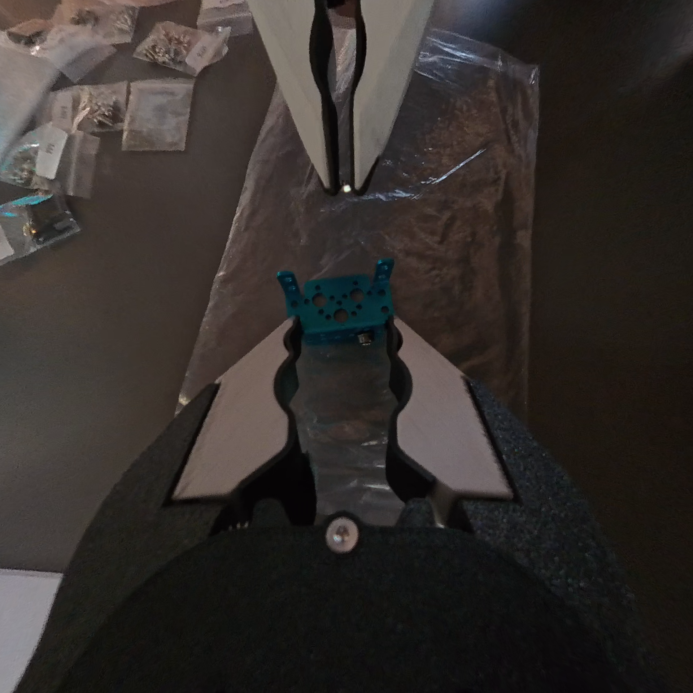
Question: Is the small screw at (x=365, y=337) further back in the scene than the point at (x=636, y=182)?
a. No
b. Yes
Answer: a

Question: From where this photo was taken, how far away is the blue metal bracket at (x=339, y=305)?
a. 15.3 cm
b. 10.4 cm
Answer: a

Question: The point at (x=384, y=119) or the point at (x=274, y=166), farther from camera?
a. the point at (x=384, y=119)
b. the point at (x=274, y=166)
Answer: b

Question: Compare the depth of the point at (x=349, y=474) and the point at (x=161, y=56); which is closer to the camera?
a. the point at (x=349, y=474)
b. the point at (x=161, y=56)
Answer: a

Question: How far from the camera would you say the point at (x=81, y=525) is?
a. 8.1 cm
b. 13.8 cm
Answer: b

Question: How far is the point at (x=349, y=474) located from the blue metal bracket at (x=339, y=305)?
a. 13.7 cm
b. 8.5 cm
Answer: b

Question: how far apart the point at (x=636, y=182) and the small screw at (x=365, y=337)
a. 12.1 cm
b. 32.0 cm
c. 7.5 cm
d. 19.7 cm
Answer: d

